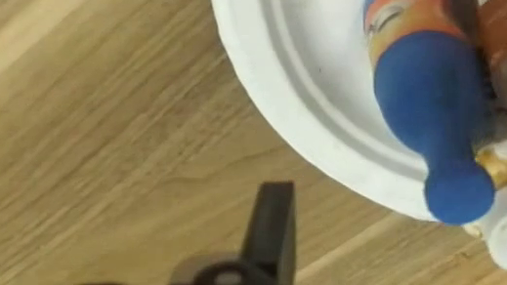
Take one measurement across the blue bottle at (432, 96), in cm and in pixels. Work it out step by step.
Actual size ~ 2.9 cm
Edges: (379, 106), (482, 87)
Size in the image = sqrt((482 - 379)**2 + (106 - 87)**2) = 105 px
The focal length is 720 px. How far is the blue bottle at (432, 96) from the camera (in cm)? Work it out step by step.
Distance = focal length * actual size / size in the image = 720 * 2.9 / 105 = 19.9 cm
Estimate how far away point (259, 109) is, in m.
0.286
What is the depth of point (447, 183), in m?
0.183
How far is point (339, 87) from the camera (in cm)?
27.3
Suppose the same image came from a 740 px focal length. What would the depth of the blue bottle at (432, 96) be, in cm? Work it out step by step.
Distance = focal length * actual size / size in the image = 740 * 2.9 / 105 = 20.4 cm
